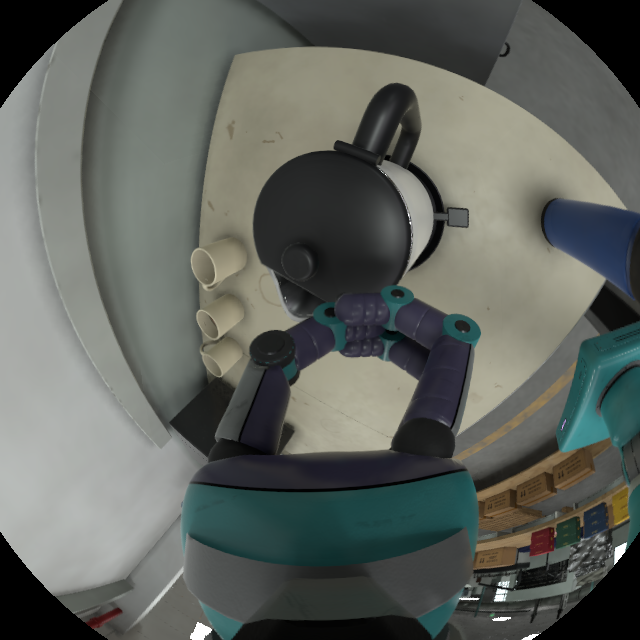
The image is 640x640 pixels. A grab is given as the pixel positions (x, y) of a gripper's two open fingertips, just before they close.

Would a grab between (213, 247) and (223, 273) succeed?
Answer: No

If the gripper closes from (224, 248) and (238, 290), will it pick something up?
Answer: No

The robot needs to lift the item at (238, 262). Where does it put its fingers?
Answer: [[214, 238], [229, 280]]

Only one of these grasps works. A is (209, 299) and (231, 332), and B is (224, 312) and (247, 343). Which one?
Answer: A

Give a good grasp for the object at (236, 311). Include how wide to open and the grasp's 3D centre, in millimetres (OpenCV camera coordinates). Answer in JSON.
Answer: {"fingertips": [[210, 299], [232, 329]], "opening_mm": 86, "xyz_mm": [-224, -12, 492]}

